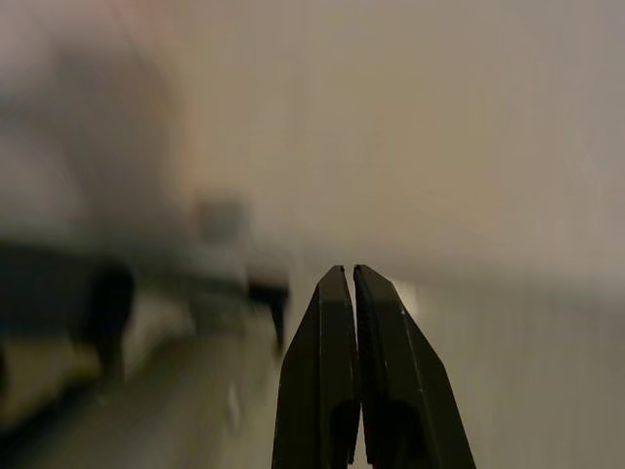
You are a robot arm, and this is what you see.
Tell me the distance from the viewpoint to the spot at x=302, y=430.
0.062 m

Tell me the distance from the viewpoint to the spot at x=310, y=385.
0.068 m

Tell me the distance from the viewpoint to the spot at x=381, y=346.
0.073 m

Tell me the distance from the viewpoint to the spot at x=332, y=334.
0.076 m

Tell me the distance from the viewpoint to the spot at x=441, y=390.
0.068 m

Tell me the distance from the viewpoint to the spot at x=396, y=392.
0.066 m

